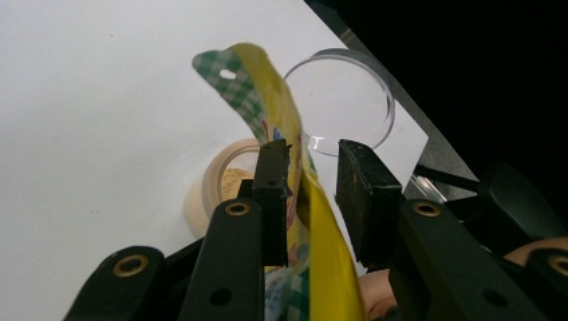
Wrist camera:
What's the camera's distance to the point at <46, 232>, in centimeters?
22.1 centimeters
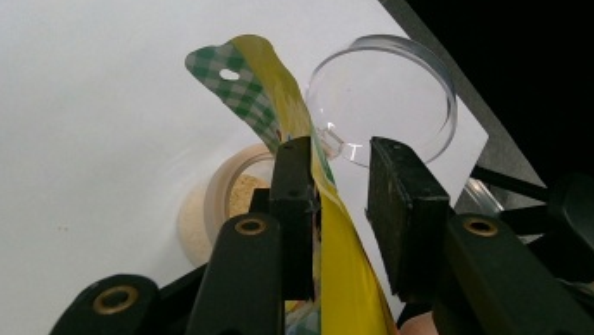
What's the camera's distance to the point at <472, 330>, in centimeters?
6.9 centimeters
